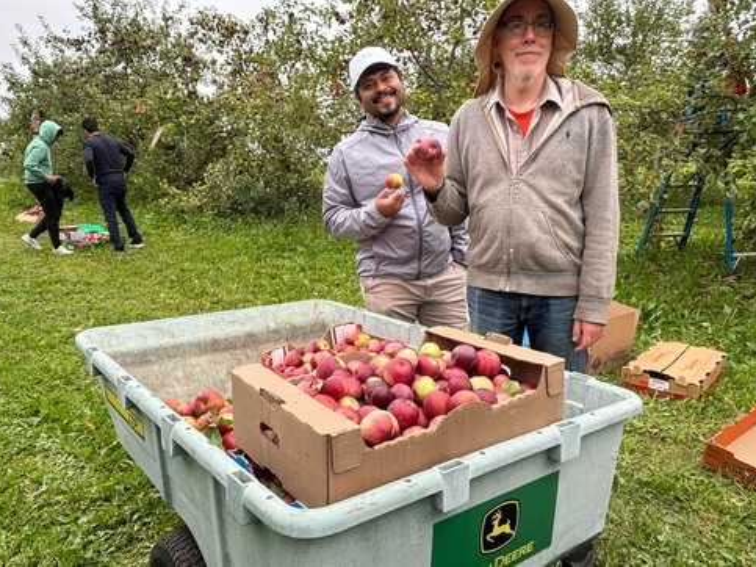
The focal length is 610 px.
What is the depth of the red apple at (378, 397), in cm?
178.2
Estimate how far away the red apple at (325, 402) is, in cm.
170.2
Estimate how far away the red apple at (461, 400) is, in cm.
170.8
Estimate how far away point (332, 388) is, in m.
1.812
